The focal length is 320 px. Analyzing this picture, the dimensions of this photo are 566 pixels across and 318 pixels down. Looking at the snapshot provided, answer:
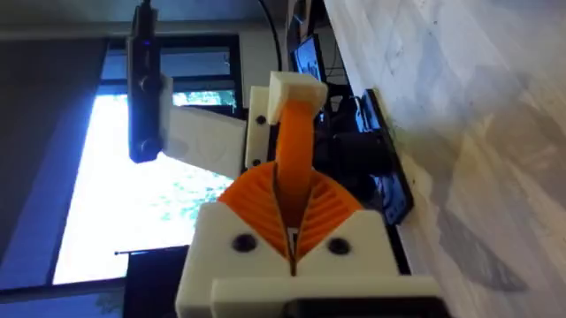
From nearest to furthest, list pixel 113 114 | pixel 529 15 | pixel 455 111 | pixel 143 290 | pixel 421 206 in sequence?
pixel 529 15 → pixel 455 111 → pixel 421 206 → pixel 143 290 → pixel 113 114

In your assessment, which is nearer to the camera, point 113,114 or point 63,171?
point 63,171

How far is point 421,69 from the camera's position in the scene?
0.354m

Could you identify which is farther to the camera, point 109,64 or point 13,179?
point 109,64

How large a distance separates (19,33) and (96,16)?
0.708 metres

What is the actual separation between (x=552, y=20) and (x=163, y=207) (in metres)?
2.740

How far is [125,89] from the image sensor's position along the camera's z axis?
2995 mm

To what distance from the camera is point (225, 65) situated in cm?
341.2

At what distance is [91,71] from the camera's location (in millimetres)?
2949

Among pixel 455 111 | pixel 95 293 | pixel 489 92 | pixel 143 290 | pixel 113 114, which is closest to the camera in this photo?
pixel 489 92

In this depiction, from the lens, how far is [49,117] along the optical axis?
106.88 inches

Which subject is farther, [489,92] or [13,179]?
[13,179]

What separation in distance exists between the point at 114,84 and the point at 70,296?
71.22 inches

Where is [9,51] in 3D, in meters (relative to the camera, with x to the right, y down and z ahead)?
(-2.505, -0.929, 2.911)

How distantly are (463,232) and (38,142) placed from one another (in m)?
3.188

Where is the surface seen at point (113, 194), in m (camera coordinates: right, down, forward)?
(-1.391, 0.326, 2.593)

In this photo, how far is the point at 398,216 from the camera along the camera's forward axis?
1.362ft

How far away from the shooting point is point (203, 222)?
13.9cm

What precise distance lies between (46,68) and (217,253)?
3.589 metres

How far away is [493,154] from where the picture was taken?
255 millimetres

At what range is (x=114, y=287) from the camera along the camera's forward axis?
88.70 inches

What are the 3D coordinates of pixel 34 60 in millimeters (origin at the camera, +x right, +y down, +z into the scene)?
(-2275, -850, 2912)

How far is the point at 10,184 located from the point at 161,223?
1.164 meters
